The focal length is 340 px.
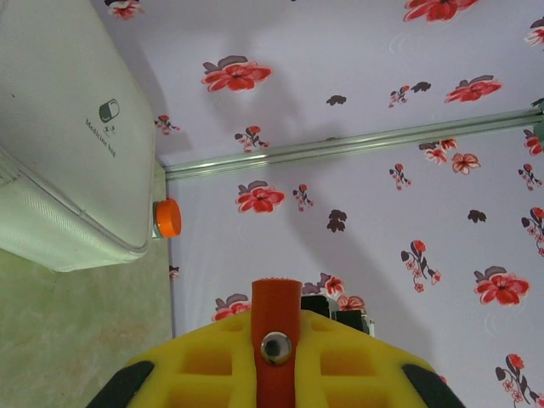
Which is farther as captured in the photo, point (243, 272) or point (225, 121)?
point (243, 272)

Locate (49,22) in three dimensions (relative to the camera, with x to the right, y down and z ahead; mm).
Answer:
(-174, -142, 259)

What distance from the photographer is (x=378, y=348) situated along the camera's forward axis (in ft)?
0.225

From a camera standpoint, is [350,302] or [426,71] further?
[350,302]

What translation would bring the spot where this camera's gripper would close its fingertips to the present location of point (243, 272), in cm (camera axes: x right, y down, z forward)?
(-6.6, 12.8, 67.1)

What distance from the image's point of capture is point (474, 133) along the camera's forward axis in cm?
84.5

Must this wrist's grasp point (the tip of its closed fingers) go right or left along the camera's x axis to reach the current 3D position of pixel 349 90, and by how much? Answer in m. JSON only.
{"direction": "right", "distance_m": 0.154}

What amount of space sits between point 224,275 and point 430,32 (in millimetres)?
622

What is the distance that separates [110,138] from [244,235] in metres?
0.493

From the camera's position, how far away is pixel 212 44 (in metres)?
0.507

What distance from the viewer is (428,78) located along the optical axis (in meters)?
0.665

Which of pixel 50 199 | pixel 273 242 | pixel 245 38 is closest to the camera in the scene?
pixel 50 199

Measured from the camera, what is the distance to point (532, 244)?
2.477 feet

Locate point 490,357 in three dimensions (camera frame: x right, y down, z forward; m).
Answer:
(0.453, 0.319, 0.687)

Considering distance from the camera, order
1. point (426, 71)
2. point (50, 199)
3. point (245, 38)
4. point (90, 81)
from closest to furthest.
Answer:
point (50, 199) < point (90, 81) < point (245, 38) < point (426, 71)

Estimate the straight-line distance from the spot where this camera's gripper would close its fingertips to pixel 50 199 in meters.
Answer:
0.217

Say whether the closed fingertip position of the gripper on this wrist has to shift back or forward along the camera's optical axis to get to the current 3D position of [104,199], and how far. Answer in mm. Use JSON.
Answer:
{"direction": "forward", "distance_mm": 215}

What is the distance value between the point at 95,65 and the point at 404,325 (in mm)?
721

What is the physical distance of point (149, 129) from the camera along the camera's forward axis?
441 mm

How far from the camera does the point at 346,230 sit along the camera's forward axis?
78.7cm

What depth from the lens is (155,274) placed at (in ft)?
2.115

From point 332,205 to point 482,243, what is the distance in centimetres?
35.1

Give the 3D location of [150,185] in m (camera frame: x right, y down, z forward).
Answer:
(-0.155, -0.023, 0.427)

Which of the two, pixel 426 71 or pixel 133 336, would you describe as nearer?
pixel 133 336

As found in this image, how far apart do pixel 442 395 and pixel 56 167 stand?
27.5cm

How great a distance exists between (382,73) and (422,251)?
403 millimetres

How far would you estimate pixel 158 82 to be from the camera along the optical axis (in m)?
0.563
